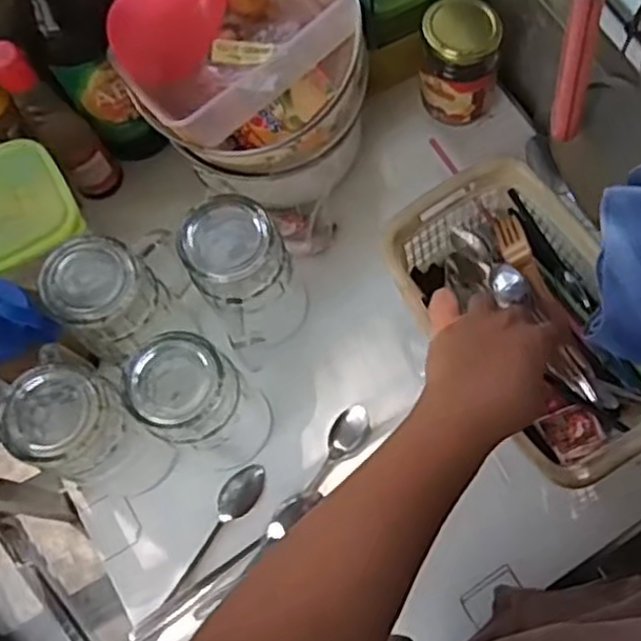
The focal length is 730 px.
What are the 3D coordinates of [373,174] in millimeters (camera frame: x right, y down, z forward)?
(52, -136, 692)

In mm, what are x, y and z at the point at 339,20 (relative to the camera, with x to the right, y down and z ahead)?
(18, -223, 561)

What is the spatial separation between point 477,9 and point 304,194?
21.2cm

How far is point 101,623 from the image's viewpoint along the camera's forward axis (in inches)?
22.81

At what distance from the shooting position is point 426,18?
60.4 cm

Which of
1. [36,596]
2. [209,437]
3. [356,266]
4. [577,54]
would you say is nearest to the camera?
[577,54]

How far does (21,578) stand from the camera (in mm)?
586

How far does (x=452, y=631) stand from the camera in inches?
20.36

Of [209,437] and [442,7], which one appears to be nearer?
[209,437]

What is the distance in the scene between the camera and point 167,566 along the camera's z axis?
1.905 feet

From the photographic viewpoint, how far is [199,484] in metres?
0.594

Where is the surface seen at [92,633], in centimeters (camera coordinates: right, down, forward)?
(-16.8, 23.7, 57.7)

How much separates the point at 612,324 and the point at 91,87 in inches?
17.52

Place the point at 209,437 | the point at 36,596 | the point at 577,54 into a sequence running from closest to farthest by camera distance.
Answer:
1. the point at 577,54
2. the point at 209,437
3. the point at 36,596

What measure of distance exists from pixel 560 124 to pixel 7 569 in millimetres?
524

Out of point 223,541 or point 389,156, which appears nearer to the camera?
point 223,541

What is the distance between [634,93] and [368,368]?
0.928 ft

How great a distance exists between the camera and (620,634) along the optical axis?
0.255m

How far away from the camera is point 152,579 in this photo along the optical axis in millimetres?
578

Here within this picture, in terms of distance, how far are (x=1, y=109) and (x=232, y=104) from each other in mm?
177

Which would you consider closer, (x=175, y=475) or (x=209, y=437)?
(x=209, y=437)

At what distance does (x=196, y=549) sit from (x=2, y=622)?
152 mm

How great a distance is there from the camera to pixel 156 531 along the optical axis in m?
0.589
